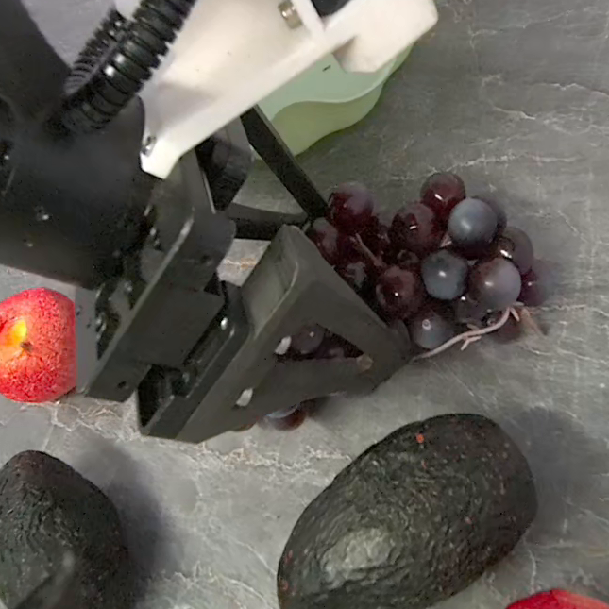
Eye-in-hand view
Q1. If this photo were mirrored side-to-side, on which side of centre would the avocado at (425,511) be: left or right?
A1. left

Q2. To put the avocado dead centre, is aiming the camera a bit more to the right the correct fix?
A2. yes

